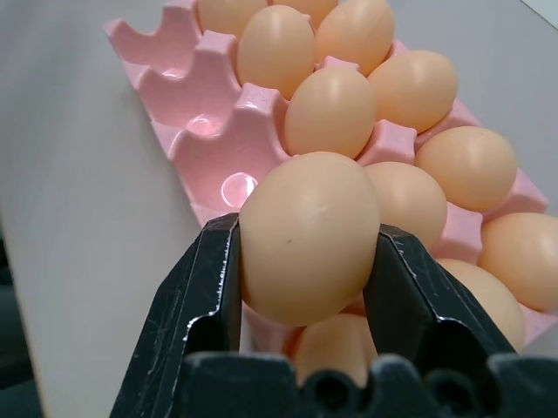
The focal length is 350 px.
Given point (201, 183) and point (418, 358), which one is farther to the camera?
point (201, 183)

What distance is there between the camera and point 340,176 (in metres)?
0.086

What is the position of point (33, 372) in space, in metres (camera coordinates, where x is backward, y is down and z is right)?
(-0.128, 0.062, -0.091)

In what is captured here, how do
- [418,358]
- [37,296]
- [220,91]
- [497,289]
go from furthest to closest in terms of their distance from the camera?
1. [220,91]
2. [37,296]
3. [497,289]
4. [418,358]

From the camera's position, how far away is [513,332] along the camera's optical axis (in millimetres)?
108

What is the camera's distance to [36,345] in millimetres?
130

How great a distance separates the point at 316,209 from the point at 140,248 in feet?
0.327

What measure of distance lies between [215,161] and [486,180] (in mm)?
113

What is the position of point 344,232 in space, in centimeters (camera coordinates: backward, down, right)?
(-7.9, 0.5, 1.6)

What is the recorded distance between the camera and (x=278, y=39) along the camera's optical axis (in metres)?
0.156

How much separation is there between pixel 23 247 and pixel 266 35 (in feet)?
0.468

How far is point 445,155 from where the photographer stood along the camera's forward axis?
0.141 meters

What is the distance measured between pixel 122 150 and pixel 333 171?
0.128 m

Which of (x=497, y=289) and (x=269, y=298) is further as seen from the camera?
(x=497, y=289)

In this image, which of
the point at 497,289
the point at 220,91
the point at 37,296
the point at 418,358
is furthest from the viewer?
the point at 220,91

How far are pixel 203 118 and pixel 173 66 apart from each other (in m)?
0.041

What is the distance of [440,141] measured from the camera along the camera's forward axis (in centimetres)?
14.4

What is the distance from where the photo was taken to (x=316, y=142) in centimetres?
14.1

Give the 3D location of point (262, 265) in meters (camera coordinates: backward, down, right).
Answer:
(-0.080, 0.013, -0.003)

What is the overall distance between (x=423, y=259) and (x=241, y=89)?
0.129 metres

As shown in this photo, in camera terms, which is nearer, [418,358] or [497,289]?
[418,358]

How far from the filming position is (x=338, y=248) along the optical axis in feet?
0.258

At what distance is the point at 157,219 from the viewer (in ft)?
0.516
